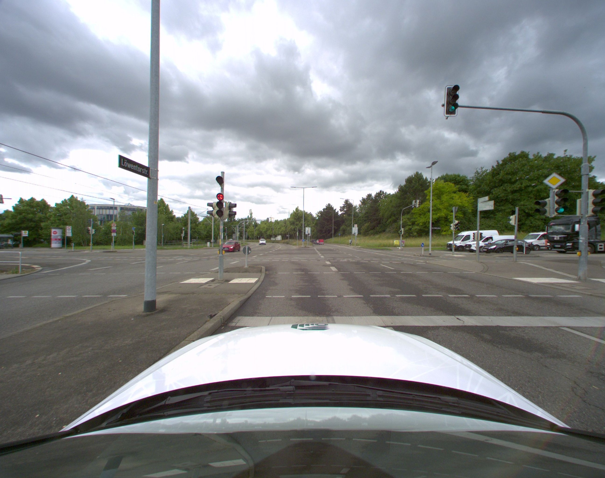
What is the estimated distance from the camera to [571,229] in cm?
2163

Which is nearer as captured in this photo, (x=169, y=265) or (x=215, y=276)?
(x=215, y=276)

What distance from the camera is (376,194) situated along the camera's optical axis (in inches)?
2789

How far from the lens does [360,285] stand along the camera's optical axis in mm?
7450

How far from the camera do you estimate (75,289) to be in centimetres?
710

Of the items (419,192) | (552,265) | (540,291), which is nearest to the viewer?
(540,291)

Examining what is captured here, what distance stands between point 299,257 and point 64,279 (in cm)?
1332

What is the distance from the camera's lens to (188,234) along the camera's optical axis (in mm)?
68663

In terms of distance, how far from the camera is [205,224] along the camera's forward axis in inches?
3069

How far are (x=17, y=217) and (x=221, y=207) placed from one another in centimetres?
7513

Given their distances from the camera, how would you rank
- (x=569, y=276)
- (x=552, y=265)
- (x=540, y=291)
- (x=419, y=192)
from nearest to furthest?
(x=540, y=291) → (x=569, y=276) → (x=552, y=265) → (x=419, y=192)

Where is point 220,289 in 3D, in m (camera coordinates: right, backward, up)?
(-2.53, -6.61, -1.50)

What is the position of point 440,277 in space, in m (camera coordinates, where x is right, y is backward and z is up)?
(5.10, -8.64, -1.50)

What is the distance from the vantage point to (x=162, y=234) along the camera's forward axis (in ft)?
167

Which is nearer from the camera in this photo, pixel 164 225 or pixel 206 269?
pixel 206 269

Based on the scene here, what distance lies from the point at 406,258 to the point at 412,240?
2987 cm

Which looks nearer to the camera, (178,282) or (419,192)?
(178,282)

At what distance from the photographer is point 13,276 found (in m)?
9.86

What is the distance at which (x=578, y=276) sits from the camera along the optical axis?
8.01m

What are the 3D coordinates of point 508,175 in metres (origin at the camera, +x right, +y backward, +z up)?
(38.80, -43.45, 11.85)

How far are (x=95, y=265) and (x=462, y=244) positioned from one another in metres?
36.0

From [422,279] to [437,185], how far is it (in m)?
47.6

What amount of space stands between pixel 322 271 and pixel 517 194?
165ft
